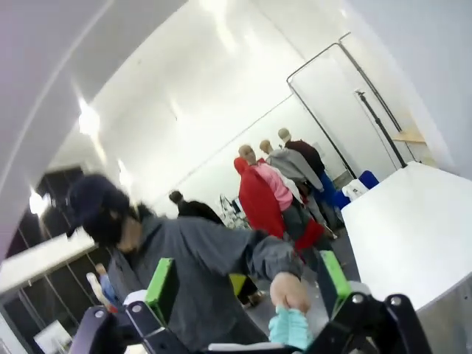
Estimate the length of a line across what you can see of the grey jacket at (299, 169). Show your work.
Real span ~ 75.6 cm
Opposite edges: (273, 150), (322, 186)
Apparent span = sqrt((322 - 273)**2 + (186 - 150)**2) = 61 px
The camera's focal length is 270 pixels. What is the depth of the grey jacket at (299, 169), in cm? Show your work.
Depth = focal length * real span / apparent span = 270 * 75.6 / 61 = 334.6 cm
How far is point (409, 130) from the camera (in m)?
1.990
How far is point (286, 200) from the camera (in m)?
2.392
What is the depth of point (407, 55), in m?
0.996
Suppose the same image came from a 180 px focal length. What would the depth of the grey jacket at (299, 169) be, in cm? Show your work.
Depth = focal length * real span / apparent span = 180 * 75.6 / 61 = 223.1 cm
